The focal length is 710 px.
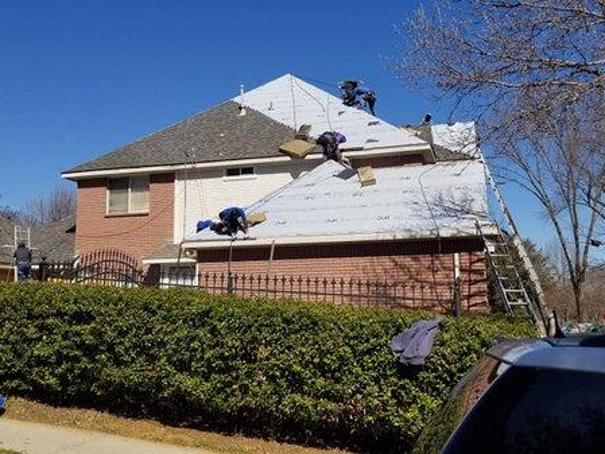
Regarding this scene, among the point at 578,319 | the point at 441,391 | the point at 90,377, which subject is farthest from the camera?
the point at 578,319

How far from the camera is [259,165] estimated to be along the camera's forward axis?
22339mm

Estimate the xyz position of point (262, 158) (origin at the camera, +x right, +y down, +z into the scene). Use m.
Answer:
(-1.26, -2.14, 22.02)

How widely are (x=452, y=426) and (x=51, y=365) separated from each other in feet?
28.7

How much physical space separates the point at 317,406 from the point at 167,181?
1634cm

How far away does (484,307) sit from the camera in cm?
1317

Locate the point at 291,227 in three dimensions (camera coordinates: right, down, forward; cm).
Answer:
(-23, 0, 1518)

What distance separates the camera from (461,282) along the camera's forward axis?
43.4ft

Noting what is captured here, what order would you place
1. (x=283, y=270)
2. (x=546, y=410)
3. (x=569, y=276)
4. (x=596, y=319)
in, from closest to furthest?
(x=546, y=410), (x=283, y=270), (x=569, y=276), (x=596, y=319)

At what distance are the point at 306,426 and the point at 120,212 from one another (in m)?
17.0

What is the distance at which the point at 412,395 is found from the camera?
8.05 metres

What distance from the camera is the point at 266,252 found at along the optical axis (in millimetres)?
15354

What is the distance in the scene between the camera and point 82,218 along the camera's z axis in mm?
24689

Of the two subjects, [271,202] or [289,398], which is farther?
[271,202]

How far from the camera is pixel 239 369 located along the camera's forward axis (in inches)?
348

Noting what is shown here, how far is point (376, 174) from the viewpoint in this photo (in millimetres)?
16928

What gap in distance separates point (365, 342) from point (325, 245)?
6.38 m

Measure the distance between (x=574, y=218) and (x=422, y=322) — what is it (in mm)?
16101

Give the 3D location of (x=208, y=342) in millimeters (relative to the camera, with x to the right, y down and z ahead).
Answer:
(-1192, 1465, 8971)

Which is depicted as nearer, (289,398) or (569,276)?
(289,398)

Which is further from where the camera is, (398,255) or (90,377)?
(398,255)

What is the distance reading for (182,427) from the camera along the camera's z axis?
9372 mm

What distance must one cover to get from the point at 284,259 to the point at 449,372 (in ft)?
24.5
